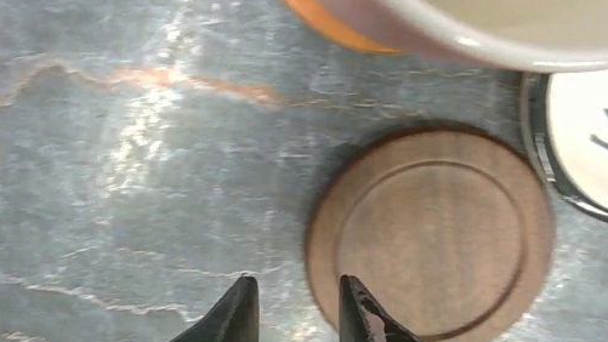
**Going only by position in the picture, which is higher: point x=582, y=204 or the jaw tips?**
Point x=582, y=204

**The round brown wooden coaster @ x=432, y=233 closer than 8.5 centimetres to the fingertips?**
Yes

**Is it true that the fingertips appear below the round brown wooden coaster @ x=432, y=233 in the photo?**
Yes

